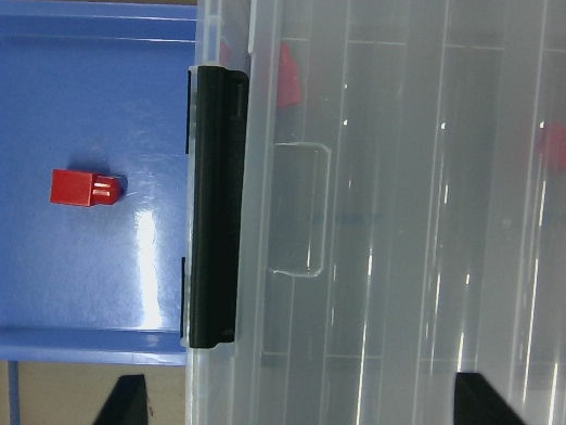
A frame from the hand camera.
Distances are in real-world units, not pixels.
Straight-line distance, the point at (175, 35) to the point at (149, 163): 4.9 inches.
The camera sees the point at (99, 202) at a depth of 18.3 inches.
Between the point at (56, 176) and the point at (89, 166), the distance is 1.4 inches.
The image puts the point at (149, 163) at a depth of 19.0 inches.
